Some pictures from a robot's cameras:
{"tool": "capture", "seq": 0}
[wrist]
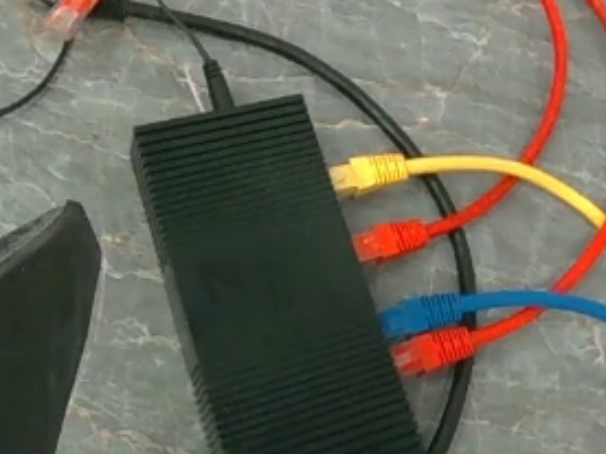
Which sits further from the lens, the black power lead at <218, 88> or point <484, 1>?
Point <484, 1> is further away.
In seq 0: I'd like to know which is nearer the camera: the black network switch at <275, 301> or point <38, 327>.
The nearer one is point <38, 327>.
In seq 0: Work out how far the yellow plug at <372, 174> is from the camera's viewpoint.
I'd say 36.7cm.
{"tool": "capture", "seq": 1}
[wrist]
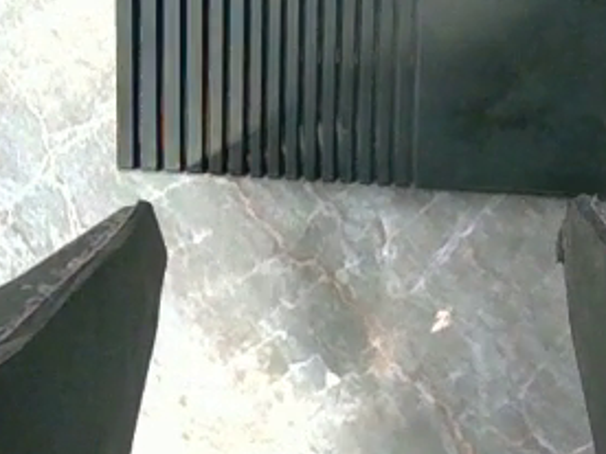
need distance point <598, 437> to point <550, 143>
Somewhere around 4.3cm.
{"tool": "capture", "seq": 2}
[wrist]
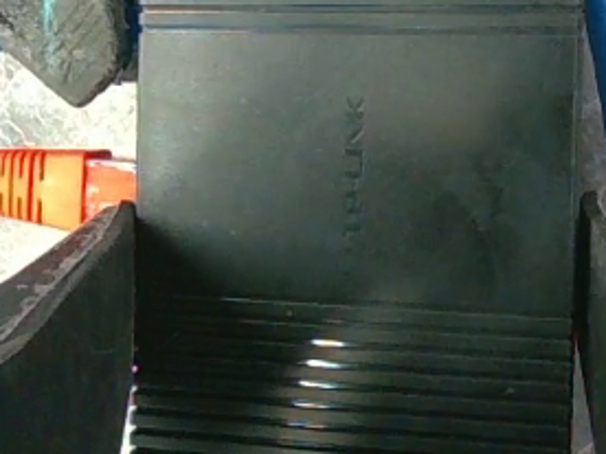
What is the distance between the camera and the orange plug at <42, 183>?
Looks like 16.0cm.
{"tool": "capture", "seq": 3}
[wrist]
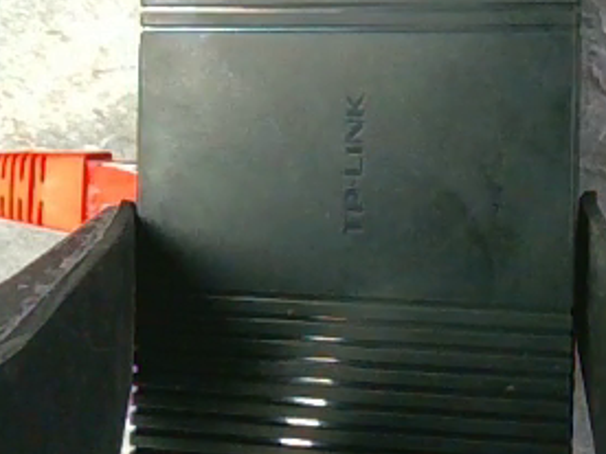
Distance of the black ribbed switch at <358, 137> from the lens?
It's roughly 13.5cm from the lens.
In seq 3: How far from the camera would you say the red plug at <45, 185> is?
I'd estimate 16.0cm.
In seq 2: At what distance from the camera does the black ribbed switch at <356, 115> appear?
It's roughly 13.5cm from the lens.
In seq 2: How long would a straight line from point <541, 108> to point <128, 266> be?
Roughly 6.0cm in a straight line.
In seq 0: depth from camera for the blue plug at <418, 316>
It's roughly 34.9cm from the lens.
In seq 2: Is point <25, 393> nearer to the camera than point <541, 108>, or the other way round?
Point <25, 393> is nearer.
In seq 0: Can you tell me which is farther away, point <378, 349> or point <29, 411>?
That's point <378, 349>.
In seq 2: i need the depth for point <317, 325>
14.0cm from the camera.
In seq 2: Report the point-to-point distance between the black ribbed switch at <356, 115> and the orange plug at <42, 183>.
My estimate is 5.7cm.
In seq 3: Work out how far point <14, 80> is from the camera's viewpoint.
About 19.8cm from the camera.
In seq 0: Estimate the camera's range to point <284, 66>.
Maybe 39.8cm.
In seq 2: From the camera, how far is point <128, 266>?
I'd say 13.2cm.
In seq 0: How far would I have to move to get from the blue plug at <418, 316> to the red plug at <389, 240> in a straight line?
It's about 3.1cm.
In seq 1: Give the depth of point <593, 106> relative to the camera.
13.9cm.
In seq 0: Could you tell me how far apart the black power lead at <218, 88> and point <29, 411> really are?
Somewhere around 25.3cm.
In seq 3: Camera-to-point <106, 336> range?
Around 12.7cm.
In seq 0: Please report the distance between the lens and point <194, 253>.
The camera is 33.4cm from point <194, 253>.
